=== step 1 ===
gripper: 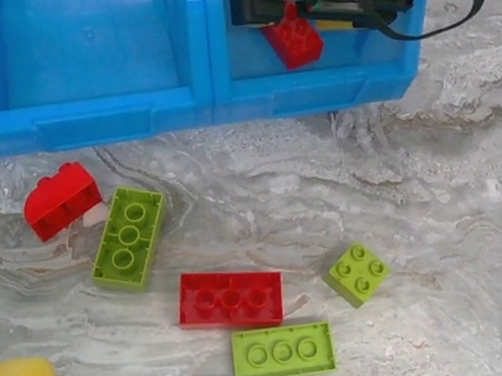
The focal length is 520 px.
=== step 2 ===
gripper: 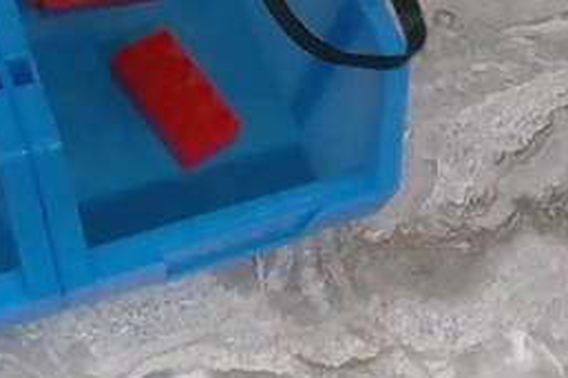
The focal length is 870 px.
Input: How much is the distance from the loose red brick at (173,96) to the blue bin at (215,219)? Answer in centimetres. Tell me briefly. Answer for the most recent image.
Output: It's about 8.3 cm.
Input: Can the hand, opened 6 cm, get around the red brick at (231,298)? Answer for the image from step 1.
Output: yep
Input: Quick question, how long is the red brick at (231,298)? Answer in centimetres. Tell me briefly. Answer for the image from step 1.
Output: About 6.5 cm.
